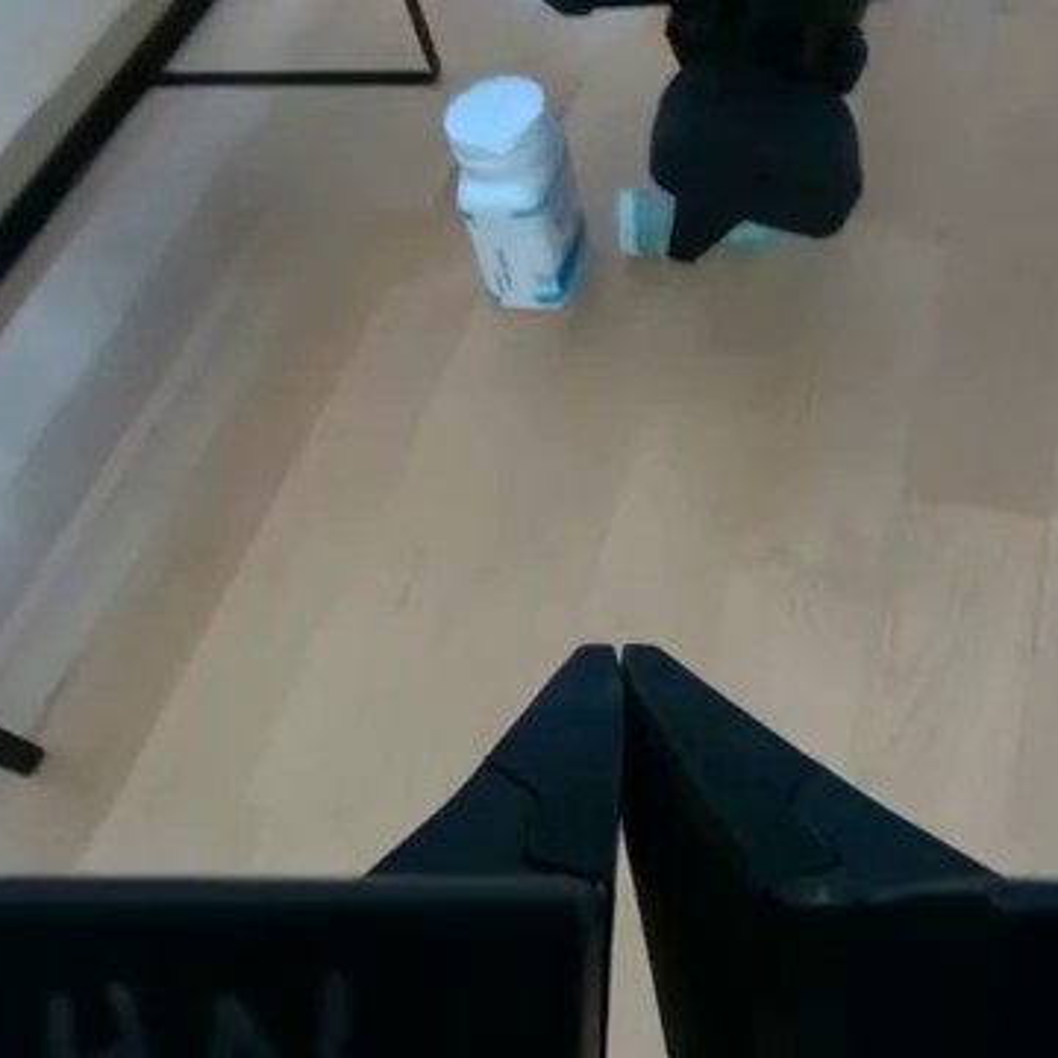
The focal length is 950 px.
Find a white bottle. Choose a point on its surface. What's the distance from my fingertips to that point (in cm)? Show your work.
Where the fingertips would meet: at (614, 703), depth ≈ 11.0 cm
White bottle: at (521, 204), depth ≈ 36.2 cm
Forward = object depth − fingertip depth = 36.2 − 11.0 = 25.2 cm
Right of the fingertips ≈ -1.2 cm
Down from the fingertips ≈ -14.6 cm
Total distance = √(forward² + right² + down²) = √(25.2² + (-1.2)² + (-14.6)²) = 29.1 cm
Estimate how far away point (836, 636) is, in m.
0.31
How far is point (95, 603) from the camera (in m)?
0.39
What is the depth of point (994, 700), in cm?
28.3
